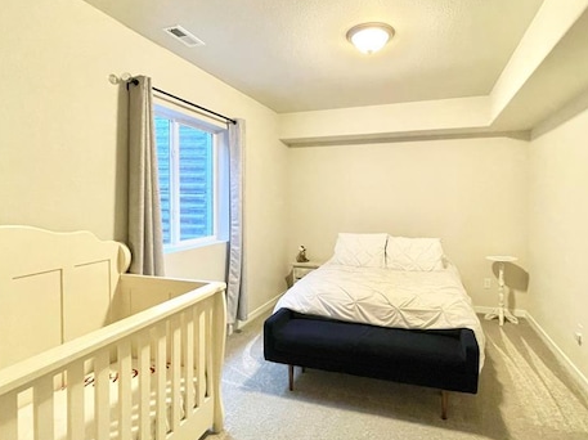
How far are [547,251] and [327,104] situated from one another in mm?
2708

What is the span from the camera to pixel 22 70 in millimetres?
1662

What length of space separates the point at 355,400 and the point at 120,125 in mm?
2354

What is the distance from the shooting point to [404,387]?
2.27 m

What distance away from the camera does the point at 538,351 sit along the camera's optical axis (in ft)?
8.76

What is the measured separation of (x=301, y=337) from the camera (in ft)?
7.24

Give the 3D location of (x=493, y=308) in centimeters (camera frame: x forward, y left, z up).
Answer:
(362, -233, -102)

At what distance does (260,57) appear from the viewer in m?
2.51

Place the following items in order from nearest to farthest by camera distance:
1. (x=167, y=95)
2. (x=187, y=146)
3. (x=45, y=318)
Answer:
(x=45, y=318) → (x=167, y=95) → (x=187, y=146)

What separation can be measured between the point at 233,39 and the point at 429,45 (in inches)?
54.8

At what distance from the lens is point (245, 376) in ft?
8.19

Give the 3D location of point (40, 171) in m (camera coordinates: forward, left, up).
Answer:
(1.76, 1.29, 0.25)

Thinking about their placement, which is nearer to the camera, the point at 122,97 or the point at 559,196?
the point at 122,97

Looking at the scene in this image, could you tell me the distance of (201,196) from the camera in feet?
10.7

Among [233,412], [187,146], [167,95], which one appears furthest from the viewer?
[187,146]

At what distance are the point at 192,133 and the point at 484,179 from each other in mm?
3262

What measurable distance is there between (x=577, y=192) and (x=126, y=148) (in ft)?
10.7

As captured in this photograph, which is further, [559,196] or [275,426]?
[559,196]

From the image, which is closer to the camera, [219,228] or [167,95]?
[167,95]

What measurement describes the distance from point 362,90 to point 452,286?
2070 mm

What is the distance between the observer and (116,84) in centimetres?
211

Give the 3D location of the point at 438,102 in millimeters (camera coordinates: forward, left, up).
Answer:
(3438, -1609, 1310)

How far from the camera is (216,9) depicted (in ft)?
6.26
